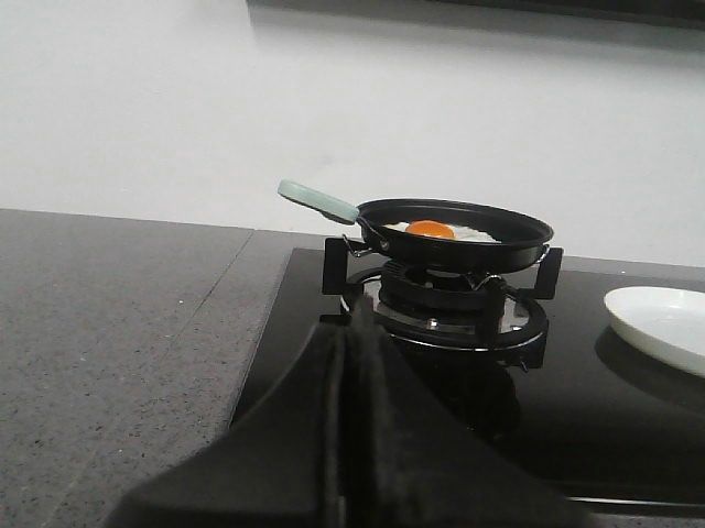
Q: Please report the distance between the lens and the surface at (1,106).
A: 27.6 in.
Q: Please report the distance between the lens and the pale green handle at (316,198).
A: 14.9 in.
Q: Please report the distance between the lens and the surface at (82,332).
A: 15.5 in.
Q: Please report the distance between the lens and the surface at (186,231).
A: 27.8 in.
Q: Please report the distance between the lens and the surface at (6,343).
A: 14.6 in.
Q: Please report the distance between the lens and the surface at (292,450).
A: 2.7 in.
